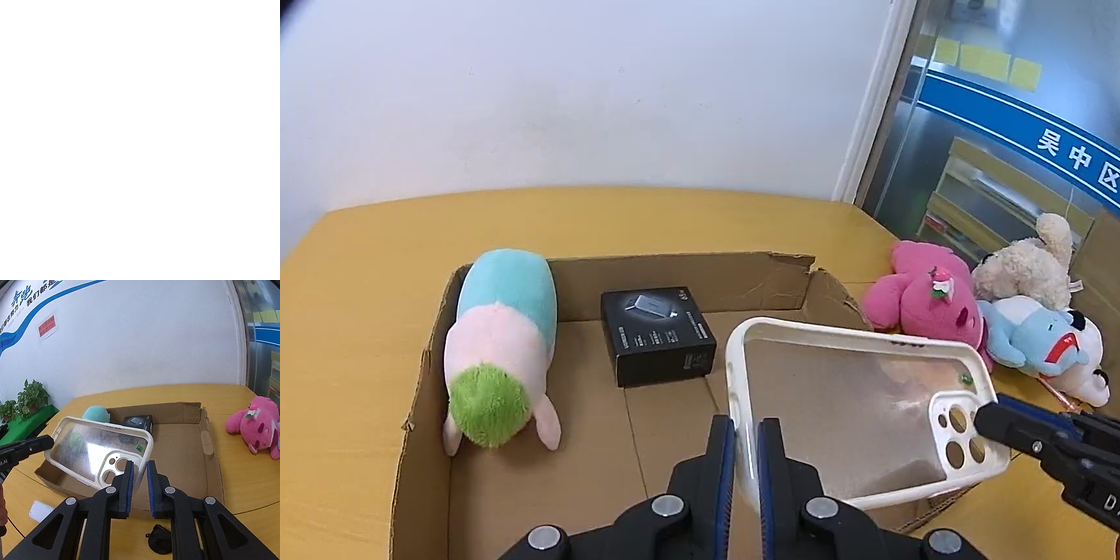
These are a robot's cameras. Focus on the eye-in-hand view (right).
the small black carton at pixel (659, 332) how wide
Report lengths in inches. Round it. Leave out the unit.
4
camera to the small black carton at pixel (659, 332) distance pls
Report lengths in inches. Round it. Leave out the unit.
15
